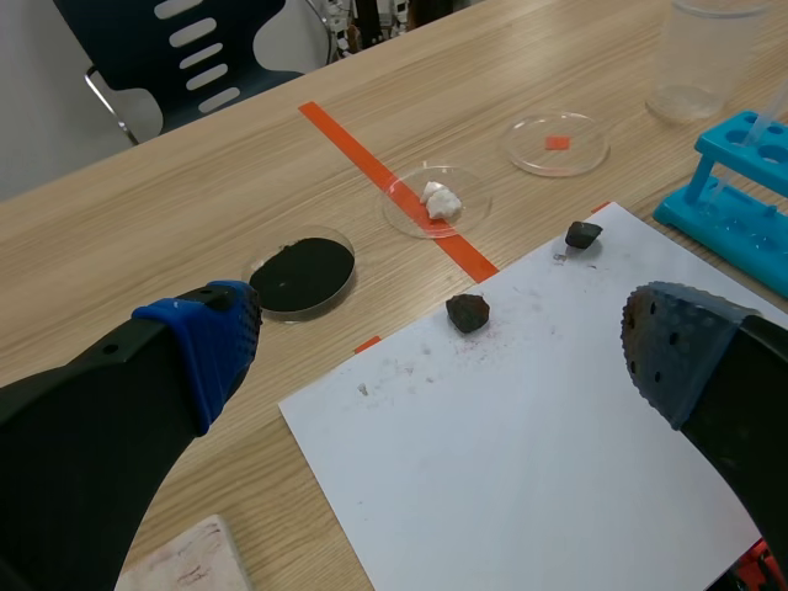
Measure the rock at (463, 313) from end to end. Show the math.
Real size ≈ 2.5 cm
Edge pixels: (451, 320), (485, 303)
Size in pixels = √((485 − 451)² + (320 − 303)²) = 38 px
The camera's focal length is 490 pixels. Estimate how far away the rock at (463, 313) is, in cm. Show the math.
Distance = focal length × real size ÷ size in pixels = 490 × 2.5 ÷ 38 = 32.2 cm
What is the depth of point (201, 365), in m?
0.094
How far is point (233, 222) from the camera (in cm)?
42.9
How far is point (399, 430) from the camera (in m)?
0.290
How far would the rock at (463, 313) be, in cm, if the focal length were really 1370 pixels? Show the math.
Distance = focal length × real size ÷ size in pixels = 1370 × 2.5 ÷ 38 = 90.1 cm
